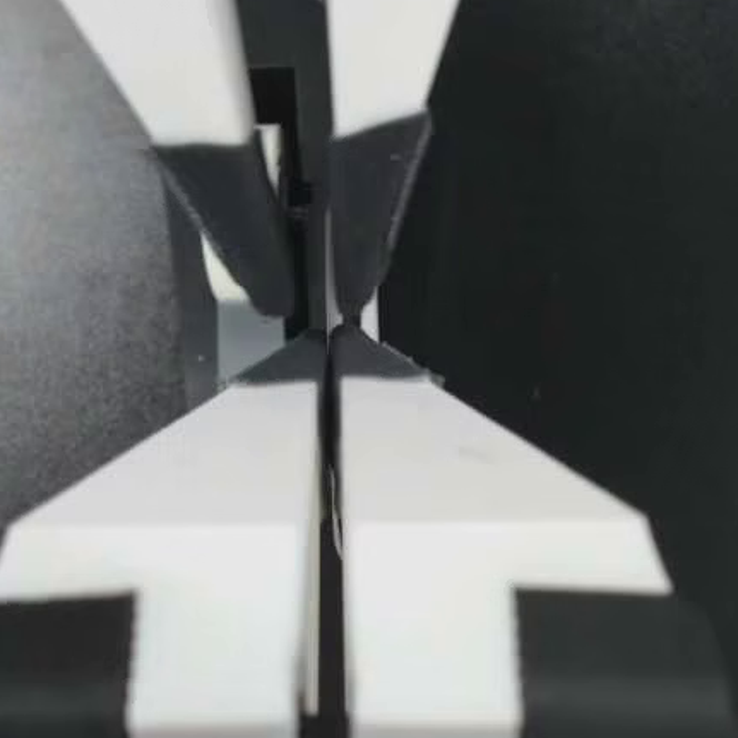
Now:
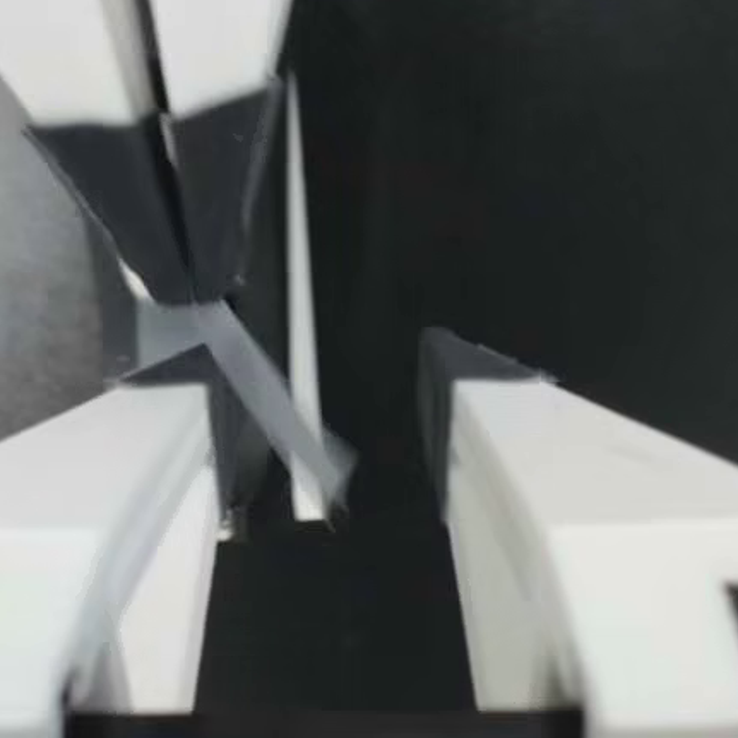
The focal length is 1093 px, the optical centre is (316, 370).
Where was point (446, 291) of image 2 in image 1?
[508, 304]
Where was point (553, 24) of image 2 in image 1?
[624, 48]
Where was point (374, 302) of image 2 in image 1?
[438, 311]
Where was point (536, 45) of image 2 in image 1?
[606, 67]
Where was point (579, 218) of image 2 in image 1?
[642, 237]
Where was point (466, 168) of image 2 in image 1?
[533, 185]
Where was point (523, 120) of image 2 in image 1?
[590, 140]
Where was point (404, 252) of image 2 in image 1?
[470, 264]
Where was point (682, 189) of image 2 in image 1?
out of view
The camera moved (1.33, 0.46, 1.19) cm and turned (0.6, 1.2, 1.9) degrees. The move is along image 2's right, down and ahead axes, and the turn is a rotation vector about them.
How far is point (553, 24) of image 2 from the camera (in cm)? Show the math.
Same point in image 1: (624, 48)
Lens distortion: small
Corrected for the turn = (624, 48) rotated by (-0.6, -1.2, -1.9) degrees = (588, 53)
Disparity in x = 588 - 553 = 35 px
Pixels from centre = 588 - 316 = 272 px
Depth = (focal length · move right - pixels from centre · move ahead) / disparity = (1093 · 1.33 - 272 · 1.19) / 35 = (1453.69 - 323.68) / 35 = 1130.01 / 35 = 32.3 cm
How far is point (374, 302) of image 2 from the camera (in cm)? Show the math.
Same point in image 1: (438, 311)
Lens distortion: small
Corrected for the turn = (438, 311) rotated by (-0.6, -1.2, -1.9) degrees = (413, 319)
Disparity in x = 413 - 374 = 39 px
Pixels from centre = 413 - 316 = 97 px
Depth = (focal length · move right - pixels from centre · move ahead) / disparity = (1093 · 1.33 - 97 · 1.19) / 39 = (1453.69 - 115.43) / 39 = 1338.26 / 39 = 34.3 cm
